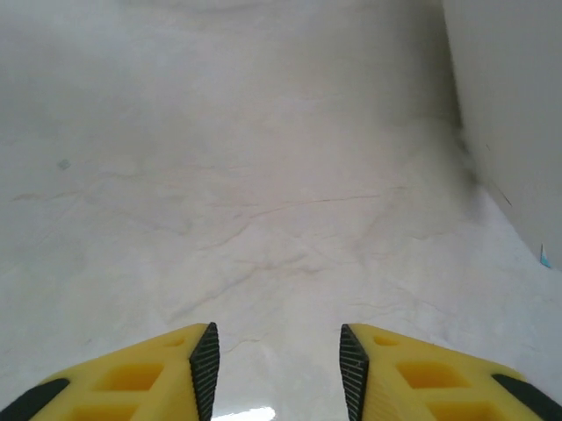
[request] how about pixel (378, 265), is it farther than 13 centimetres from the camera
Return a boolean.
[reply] True
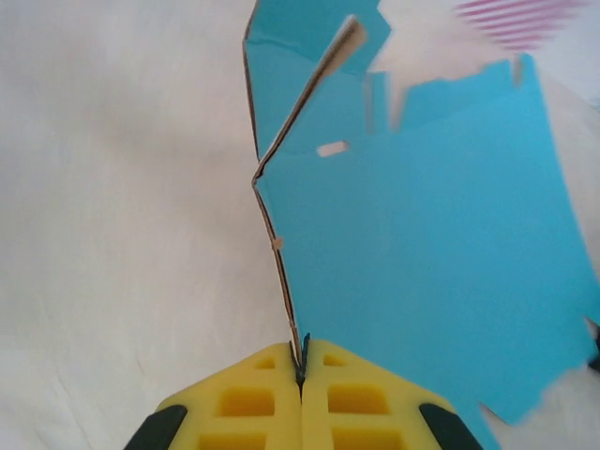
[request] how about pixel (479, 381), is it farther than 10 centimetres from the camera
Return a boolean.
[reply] True
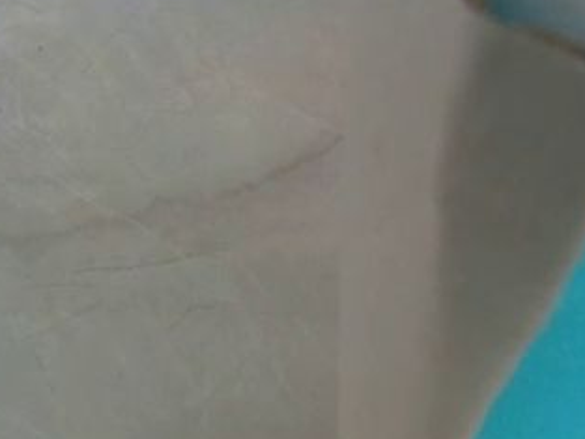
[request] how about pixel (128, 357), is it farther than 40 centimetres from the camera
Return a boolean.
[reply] False
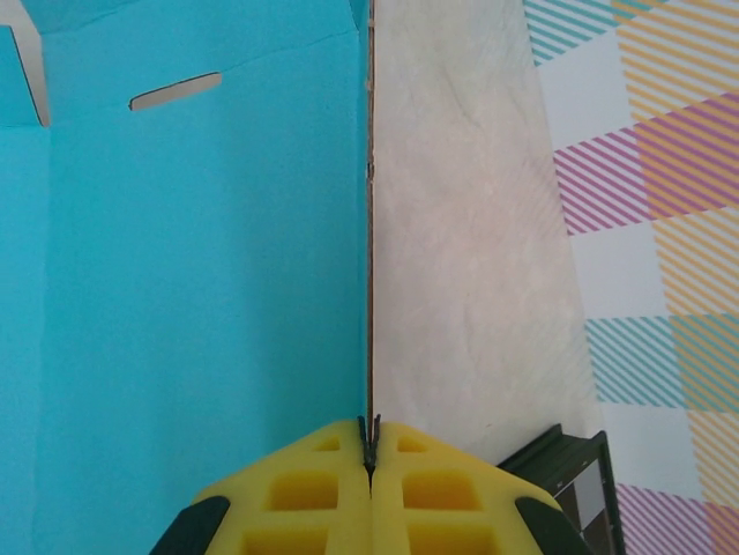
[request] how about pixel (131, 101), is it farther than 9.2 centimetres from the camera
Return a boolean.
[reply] True
